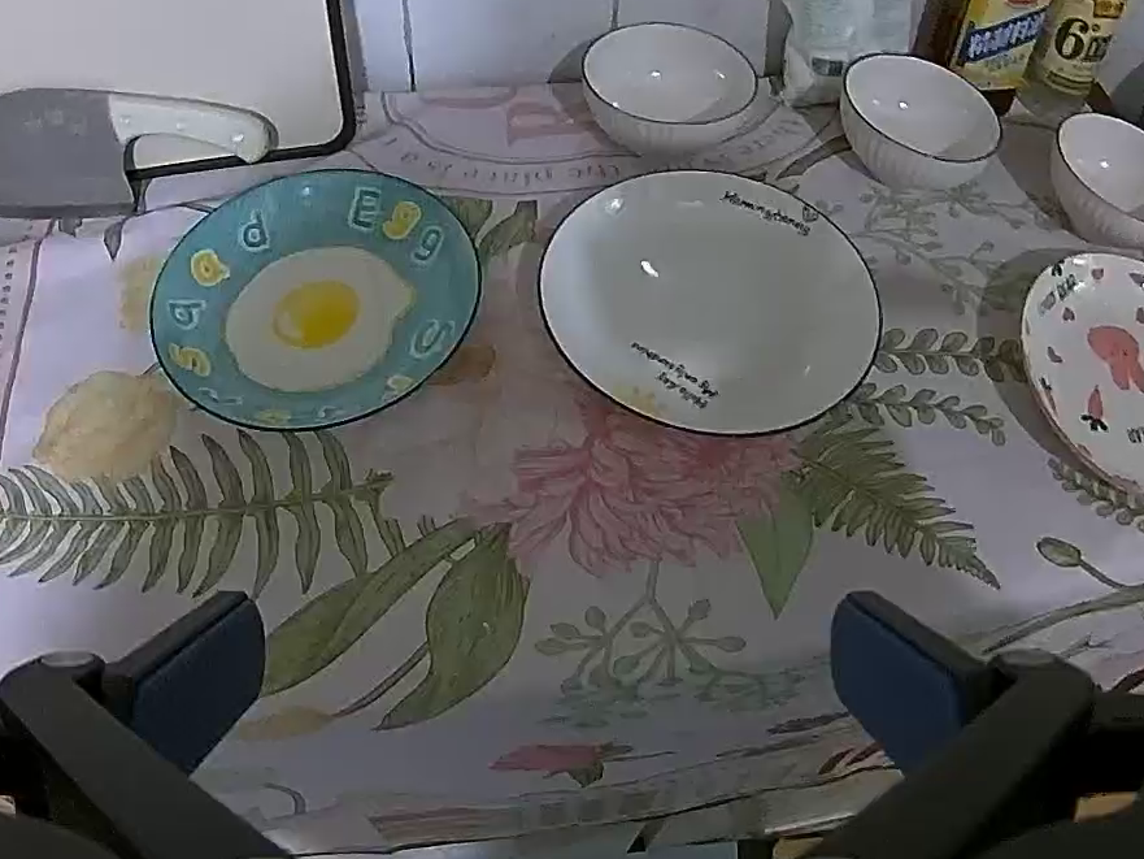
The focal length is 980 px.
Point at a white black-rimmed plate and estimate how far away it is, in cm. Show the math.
Pixel: (709, 300)
Edge pixels: (543, 258), (877, 348)
Apparent size = √((877 − 543)² + (348 − 258)²) = 346 px
Actual size ≈ 21.3 cm
Depth = focal length × actual size ÷ apparent size = 980 × 21.3 ÷ 346 = 60.3 cm
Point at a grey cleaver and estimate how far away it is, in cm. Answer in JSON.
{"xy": [51, 161], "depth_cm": 61.7}
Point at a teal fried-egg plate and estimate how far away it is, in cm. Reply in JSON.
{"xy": [313, 298], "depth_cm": 59.9}
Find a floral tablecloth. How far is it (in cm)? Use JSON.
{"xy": [401, 564], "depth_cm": 50.3}
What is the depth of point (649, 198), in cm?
63.2
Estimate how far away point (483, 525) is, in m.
0.52
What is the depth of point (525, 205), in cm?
64.9
